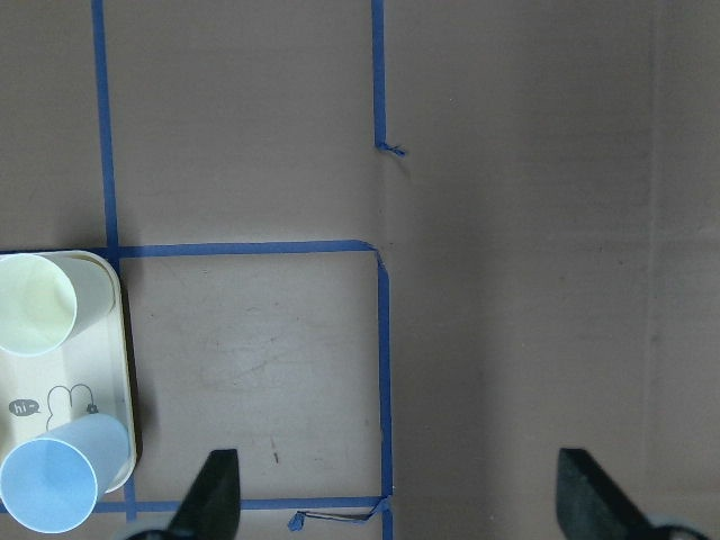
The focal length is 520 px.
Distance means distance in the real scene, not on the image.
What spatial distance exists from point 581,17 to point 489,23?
78mm

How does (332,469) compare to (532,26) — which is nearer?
(532,26)

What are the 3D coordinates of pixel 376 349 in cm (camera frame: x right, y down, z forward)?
(1.2, 7.0, 47.5)

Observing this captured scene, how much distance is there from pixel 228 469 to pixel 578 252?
40.8 cm

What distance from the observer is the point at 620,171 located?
0.46 metres

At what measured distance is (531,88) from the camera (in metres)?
0.45

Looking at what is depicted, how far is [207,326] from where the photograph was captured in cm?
47.4

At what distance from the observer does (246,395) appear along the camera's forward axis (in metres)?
0.48

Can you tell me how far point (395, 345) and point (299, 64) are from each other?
10.30 inches

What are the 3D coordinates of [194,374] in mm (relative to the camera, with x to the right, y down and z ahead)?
(-155, 93, 478)

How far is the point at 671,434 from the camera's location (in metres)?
0.48

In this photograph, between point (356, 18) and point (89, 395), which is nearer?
point (356, 18)

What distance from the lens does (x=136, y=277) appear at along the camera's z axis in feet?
1.54

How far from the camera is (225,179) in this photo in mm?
461

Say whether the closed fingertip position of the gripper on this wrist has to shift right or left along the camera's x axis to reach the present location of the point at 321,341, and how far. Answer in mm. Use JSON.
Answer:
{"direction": "left", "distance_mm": 50}

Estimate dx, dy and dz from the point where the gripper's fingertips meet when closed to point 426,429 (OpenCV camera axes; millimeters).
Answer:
(47, 87, 321)

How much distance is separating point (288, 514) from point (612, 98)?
1.565ft

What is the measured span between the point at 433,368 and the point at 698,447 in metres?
0.26

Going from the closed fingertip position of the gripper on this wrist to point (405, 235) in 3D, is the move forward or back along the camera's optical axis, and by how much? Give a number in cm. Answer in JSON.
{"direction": "forward", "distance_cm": 30.4}

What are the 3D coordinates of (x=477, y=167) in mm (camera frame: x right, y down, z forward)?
(101, -92, 459)

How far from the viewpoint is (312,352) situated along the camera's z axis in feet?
1.56

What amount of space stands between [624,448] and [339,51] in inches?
17.41

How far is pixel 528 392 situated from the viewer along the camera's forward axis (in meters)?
0.48

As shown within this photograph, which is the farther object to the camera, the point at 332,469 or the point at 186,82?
the point at 332,469

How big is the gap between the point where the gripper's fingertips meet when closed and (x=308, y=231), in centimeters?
32.4
